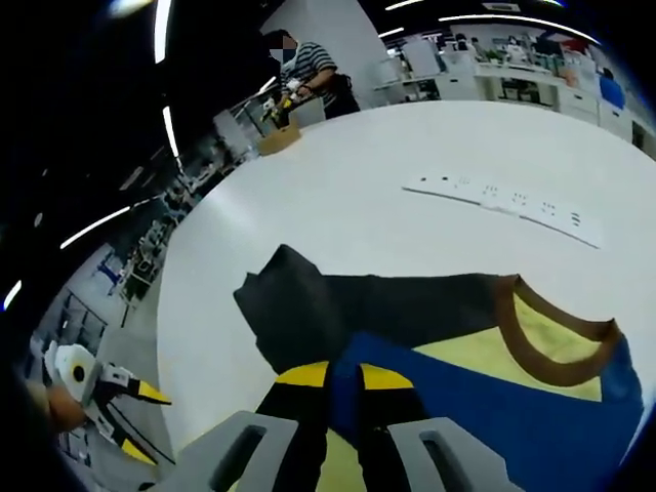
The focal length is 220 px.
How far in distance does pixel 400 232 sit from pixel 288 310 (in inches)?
6.32

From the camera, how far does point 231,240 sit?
1.581 ft

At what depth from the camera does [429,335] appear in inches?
6.19

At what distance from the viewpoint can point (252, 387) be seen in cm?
19.7

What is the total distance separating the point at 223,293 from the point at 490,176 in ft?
1.540

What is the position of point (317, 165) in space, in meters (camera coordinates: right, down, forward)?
(-0.055, -0.257, 0.540)

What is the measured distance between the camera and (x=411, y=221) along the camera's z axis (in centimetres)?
25.3

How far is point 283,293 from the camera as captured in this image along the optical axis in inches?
10.25

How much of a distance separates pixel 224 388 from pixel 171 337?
0.263 m

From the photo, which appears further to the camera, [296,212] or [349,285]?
[296,212]

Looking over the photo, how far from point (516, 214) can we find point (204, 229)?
0.897 meters

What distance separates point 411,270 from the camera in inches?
8.28

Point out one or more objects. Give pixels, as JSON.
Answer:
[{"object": "brown-trimmed collar", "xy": [548, 343]}]

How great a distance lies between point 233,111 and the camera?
3749 millimetres

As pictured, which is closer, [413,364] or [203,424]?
[413,364]

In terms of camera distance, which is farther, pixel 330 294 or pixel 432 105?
pixel 432 105

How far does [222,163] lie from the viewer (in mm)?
4088

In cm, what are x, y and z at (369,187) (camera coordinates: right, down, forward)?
(5.4, -12.5, 34.9)
